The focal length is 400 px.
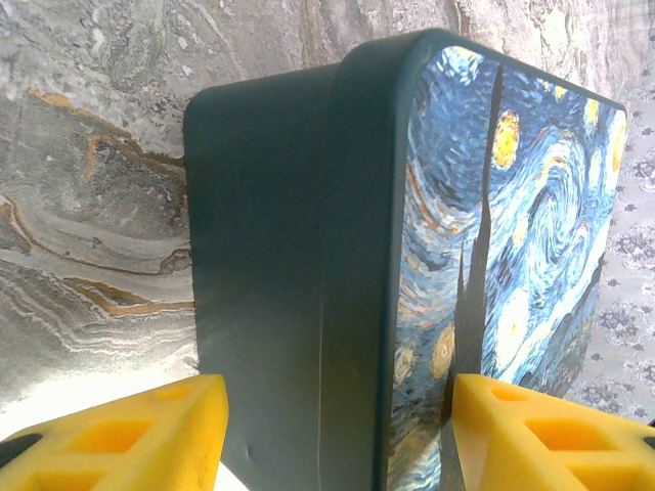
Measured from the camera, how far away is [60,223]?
95 mm

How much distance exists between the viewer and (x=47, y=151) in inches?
3.56

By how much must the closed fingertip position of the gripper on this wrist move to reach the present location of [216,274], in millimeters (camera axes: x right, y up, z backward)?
(-32, 27, -14)

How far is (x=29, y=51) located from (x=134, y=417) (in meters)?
0.08

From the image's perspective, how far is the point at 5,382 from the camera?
0.09 metres

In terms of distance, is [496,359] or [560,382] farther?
[560,382]

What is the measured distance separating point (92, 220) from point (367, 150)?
76 millimetres

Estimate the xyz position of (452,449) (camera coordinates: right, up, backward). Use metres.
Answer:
(0.029, -0.049, -0.096)

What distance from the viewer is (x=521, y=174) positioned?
9.5 cm

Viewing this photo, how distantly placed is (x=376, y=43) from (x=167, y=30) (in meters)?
0.07

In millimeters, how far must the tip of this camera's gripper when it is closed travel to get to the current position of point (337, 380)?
19

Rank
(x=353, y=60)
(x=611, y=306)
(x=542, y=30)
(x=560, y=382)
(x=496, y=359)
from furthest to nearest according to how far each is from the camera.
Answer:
(x=611, y=306) → (x=542, y=30) → (x=560, y=382) → (x=496, y=359) → (x=353, y=60)

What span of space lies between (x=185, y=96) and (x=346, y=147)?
0.07 m

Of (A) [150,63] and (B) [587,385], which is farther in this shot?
(B) [587,385]

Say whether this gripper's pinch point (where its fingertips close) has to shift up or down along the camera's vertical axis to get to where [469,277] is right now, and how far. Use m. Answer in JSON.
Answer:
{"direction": "up", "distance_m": 0.028}

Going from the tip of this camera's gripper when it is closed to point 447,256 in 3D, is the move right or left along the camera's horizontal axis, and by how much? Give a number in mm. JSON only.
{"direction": "right", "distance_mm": 21}

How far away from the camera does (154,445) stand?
0.201ft

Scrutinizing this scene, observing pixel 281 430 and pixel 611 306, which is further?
pixel 611 306

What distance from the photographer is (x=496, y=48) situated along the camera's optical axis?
236 millimetres

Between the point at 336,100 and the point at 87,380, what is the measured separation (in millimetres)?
96

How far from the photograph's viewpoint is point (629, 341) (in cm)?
58.3

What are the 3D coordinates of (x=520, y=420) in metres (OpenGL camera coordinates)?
(0.032, -0.030, -0.068)

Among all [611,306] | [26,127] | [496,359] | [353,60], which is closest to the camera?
[353,60]

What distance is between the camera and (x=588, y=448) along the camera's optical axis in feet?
0.22

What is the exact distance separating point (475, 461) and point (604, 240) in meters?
0.15

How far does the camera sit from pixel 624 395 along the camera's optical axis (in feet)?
1.90

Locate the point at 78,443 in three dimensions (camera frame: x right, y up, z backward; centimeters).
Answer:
(-4.1, -3.2, -6.4)
